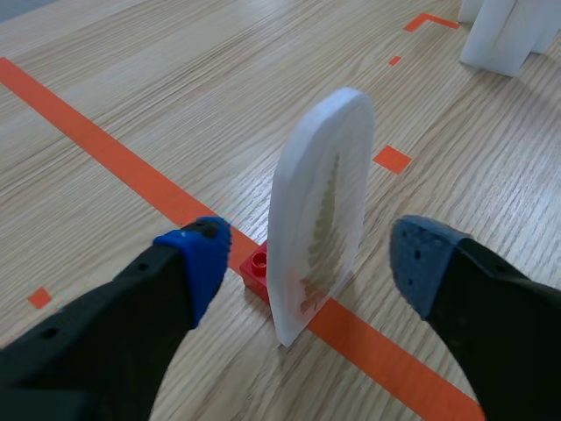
Depth estimate for the point at (326, 198), please. (in metres)
0.109 meters.
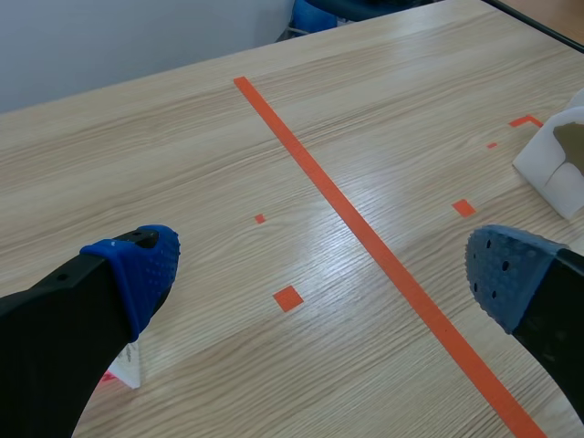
Depth estimate for the point at (110, 304), please. (in metres)
0.085 meters.
